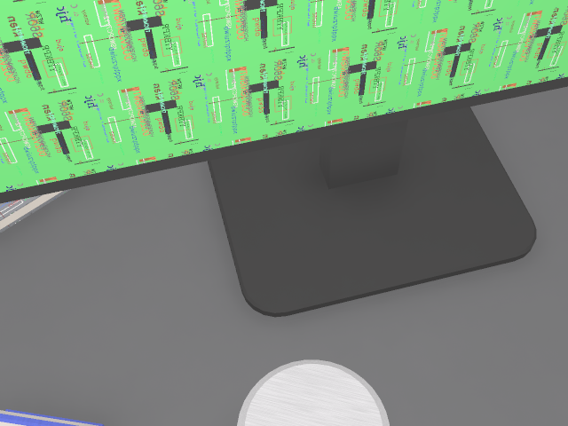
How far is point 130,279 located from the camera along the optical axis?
1.723 feet

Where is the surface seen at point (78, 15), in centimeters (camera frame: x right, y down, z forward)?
(-10.1, -9.7, 36.3)

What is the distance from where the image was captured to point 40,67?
383mm

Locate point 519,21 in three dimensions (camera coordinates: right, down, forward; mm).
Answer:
(143, -116, 449)

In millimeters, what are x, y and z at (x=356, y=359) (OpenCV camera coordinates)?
(48, 97, 489)

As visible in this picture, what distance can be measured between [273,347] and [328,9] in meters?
0.22

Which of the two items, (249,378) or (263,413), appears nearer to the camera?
(263,413)

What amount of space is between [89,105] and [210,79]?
0.228ft

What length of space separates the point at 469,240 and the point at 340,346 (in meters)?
0.12

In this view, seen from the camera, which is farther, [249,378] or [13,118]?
[249,378]

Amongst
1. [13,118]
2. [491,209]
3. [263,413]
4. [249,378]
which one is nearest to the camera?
[263,413]

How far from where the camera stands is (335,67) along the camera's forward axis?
0.44 m

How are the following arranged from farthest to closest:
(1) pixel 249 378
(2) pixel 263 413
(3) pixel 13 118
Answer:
1. (1) pixel 249 378
2. (3) pixel 13 118
3. (2) pixel 263 413

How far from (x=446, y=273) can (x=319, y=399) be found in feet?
0.63

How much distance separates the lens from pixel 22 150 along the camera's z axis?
427 millimetres

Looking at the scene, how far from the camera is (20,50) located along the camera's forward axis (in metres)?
0.37

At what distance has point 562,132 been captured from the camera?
602 mm

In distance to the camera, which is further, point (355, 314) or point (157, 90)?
point (355, 314)

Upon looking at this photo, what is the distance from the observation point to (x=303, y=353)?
1.614 feet

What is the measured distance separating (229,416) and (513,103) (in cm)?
35.2

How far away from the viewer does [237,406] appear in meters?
0.47

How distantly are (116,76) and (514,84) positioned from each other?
0.867ft

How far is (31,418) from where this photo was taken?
0.45m
